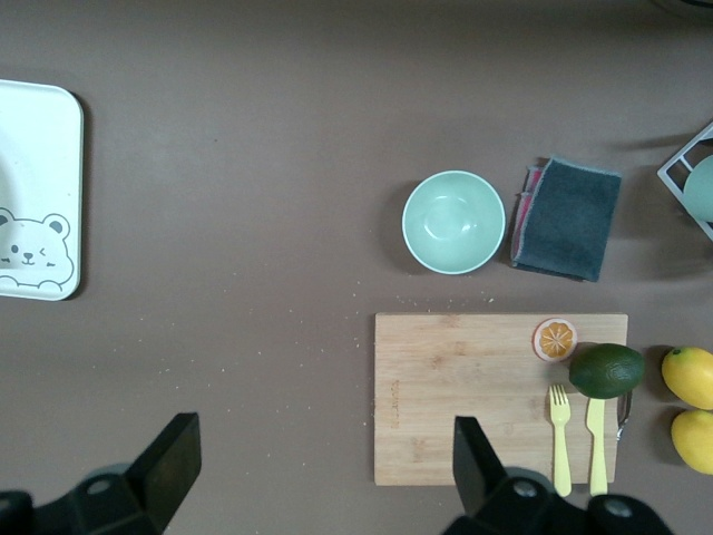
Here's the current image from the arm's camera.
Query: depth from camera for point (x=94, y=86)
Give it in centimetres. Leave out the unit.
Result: 53
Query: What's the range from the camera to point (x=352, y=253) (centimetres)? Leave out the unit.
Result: 56
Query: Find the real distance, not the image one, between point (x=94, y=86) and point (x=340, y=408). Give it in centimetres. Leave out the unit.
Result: 52
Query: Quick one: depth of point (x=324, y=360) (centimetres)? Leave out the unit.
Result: 57
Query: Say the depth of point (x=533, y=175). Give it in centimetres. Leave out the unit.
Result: 54
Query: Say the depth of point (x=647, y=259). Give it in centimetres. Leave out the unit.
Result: 56
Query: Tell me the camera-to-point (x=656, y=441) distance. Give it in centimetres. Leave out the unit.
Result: 59
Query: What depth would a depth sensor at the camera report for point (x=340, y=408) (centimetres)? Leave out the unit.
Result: 58
